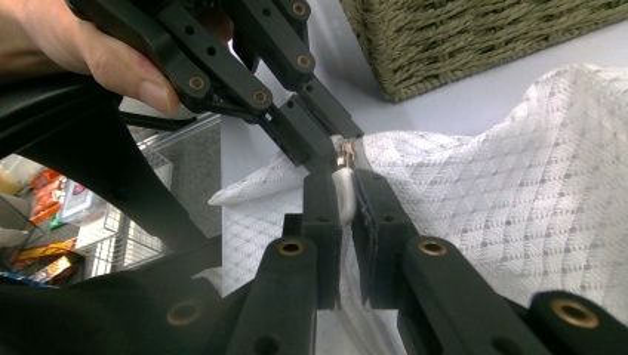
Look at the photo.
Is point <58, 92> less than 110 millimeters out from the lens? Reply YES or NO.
NO
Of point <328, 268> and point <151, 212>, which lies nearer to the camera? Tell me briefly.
Point <328, 268> and point <151, 212> differ in depth, and the closer of them is point <328, 268>.
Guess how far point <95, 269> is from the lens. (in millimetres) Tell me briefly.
Point <95, 269> has a depth from the camera of 1022 millimeters.
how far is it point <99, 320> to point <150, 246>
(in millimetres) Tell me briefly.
The segment joining point <99, 320> and point <150, 246> has a length of 874 millimeters.
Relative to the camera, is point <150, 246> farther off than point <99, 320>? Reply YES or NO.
YES
